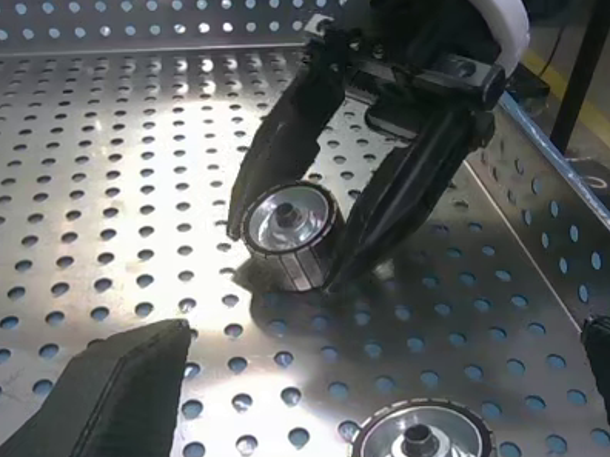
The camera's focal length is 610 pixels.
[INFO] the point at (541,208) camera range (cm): 24
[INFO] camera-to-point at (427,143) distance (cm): 20
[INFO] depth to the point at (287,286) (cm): 22
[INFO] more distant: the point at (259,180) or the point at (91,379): point at (259,180)
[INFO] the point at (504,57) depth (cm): 21
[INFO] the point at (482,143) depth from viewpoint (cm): 21
